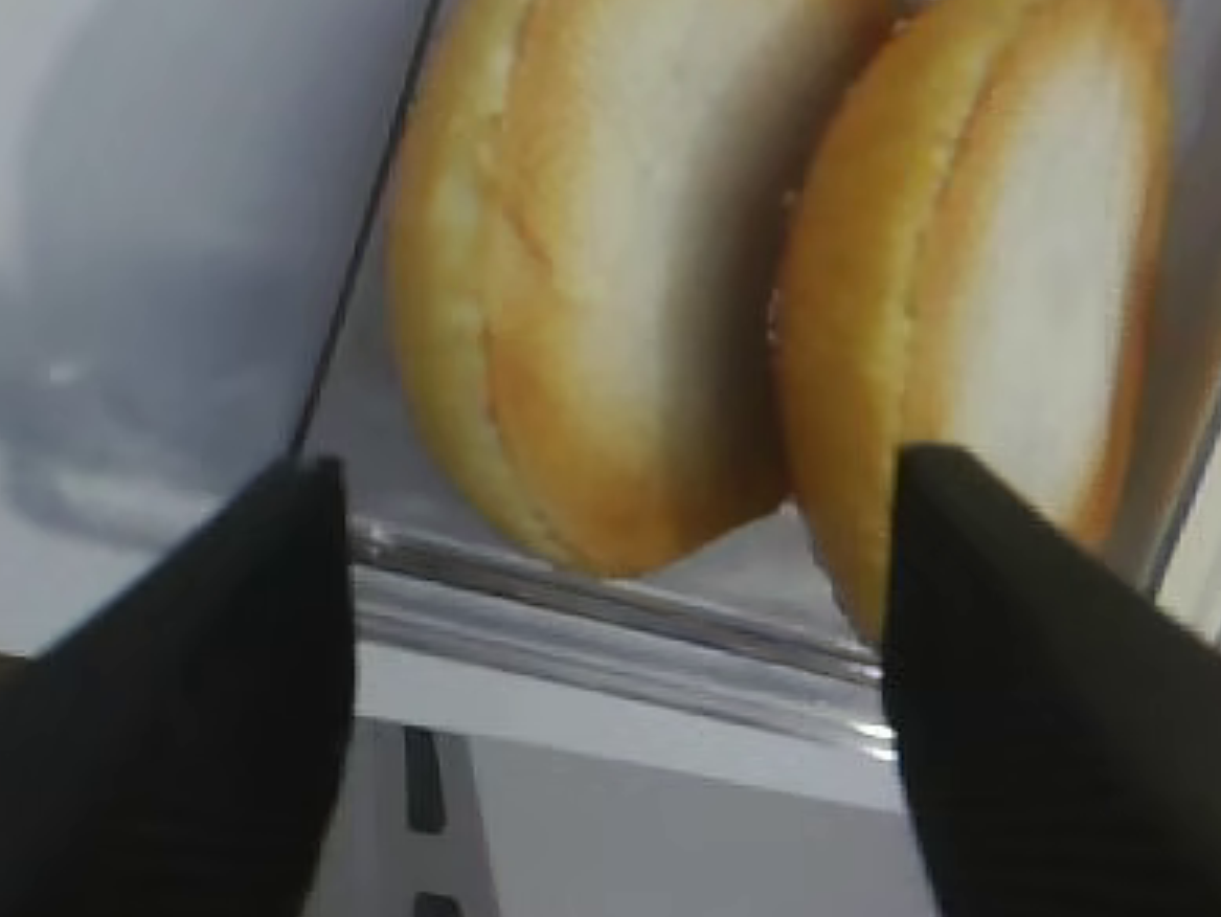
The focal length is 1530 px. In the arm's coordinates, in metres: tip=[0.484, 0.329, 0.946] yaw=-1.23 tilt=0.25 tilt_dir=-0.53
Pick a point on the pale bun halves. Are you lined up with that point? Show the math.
Pale bun halves: pixel (635, 227)
Spot straight below the gripper: (530, 444)
Gap right in the picture ≈ 0.015 m
Gap up in the picture ≈ 0.021 m
Picture right, in the arm's axes = (cos(yaw), sin(yaw)) = (cos(-1.23), sin(-1.23)) = (0.334, -0.942)
Picture up, in the arm's axes = (-sin(yaw), cos(yaw)) = (0.942, 0.334)
Move = gap right × picture right + gap up × picture up = 0.015 × (0.334, -0.942) + 0.021 × (0.942, 0.334) = (0.025, -0.007) m
New position = tip + move = (0.484, 0.329) + (0.025, -0.007) = (0.509, 0.322) m
Distance to move = √(0.025² + (-0.007)²) = 0.026 m
Lined up (within 0.02 m)? 0.026 ≥ 0.02, so no
